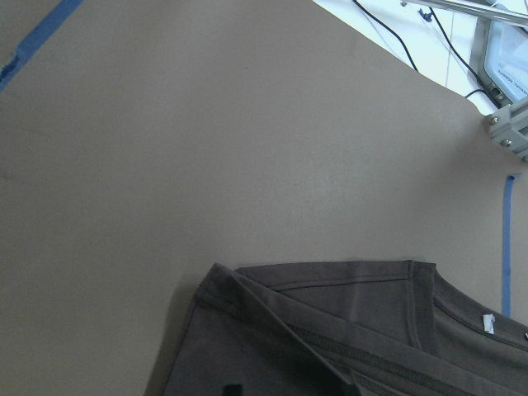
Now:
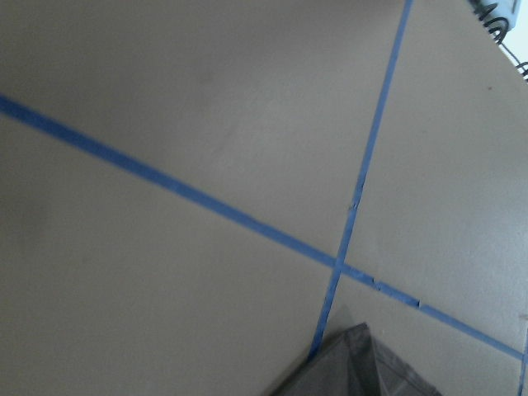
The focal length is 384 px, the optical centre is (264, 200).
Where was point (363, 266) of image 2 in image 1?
out of view
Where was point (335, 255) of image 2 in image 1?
out of view
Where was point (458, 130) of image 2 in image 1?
out of view
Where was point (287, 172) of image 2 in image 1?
out of view
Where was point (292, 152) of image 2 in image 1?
out of view
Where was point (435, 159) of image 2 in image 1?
out of view
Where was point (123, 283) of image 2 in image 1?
out of view
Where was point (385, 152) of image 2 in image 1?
out of view
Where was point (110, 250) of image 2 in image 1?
out of view
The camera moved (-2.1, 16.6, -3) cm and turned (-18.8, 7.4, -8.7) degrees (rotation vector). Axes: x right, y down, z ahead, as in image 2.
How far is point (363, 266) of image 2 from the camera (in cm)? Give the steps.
In image 1: out of view, so can't triangulate
Estimated depth ≈ 33.9 cm
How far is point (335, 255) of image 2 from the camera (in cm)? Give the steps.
In image 1: out of view, so can't triangulate
Estimated depth ≈ 32.0 cm
